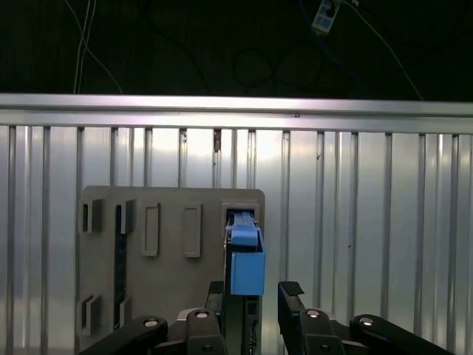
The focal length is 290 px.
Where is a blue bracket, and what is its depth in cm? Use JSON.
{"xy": [247, 277], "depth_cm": 18.0}
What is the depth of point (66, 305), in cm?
34.1
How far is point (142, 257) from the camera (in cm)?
33.1
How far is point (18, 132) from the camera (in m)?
0.339
